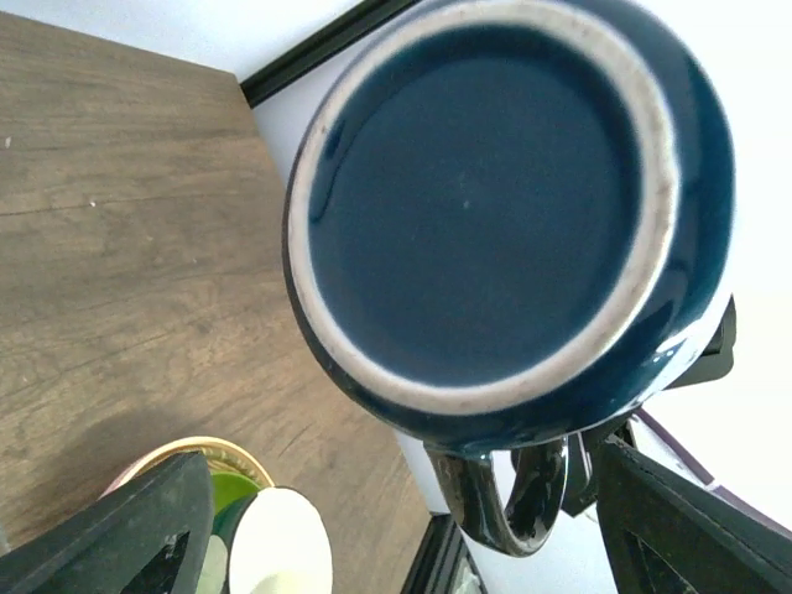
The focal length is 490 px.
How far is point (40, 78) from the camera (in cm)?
39.9
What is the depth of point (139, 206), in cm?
44.6
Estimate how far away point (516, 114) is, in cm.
7.9
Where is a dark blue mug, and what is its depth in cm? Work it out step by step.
Position in the image: (510, 215)
Edge pixels: (362, 405), (671, 34)
Span in the image = sqrt((671 - 362)^2 + (405 - 34)^2) = 483 px
True span: about 7.3 cm
Depth = focal length * true span / span in the image = 490 * 7.3 / 483 = 7.4 cm
